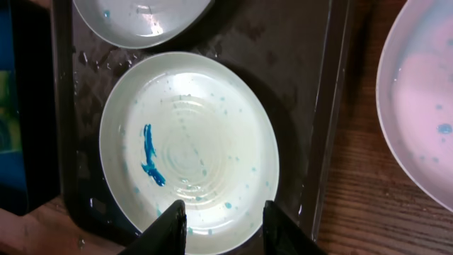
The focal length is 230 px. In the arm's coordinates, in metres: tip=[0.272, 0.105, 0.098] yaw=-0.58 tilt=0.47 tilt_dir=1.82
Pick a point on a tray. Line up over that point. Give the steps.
Tray: pixel (277, 40)
Where the gripper would land: (268, 155)
Offset right in the picture ≈ 0.004 m
Offset up in the picture ≈ 0.093 m
Picture right, in the arm's axes = (cos(yaw), sin(yaw)) = (cos(-0.58), sin(-0.58)) = (0.836, -0.548)
Picture up, in the arm's axes = (-sin(yaw), cos(yaw)) = (0.548, 0.836)
Move = offset right × picture right + offset up × picture up = 0.004 × (0.836, -0.548) + 0.093 × (0.548, 0.836) = (0.054, 0.076) m
New position = tip + move = (0.272, 0.105) + (0.054, 0.076) = (0.326, 0.181) m
Distance to move = √(0.054² + 0.076²) = 0.093 m
Lined up before the move (within 0.02 m)? 0.093 ≥ 0.02, so no
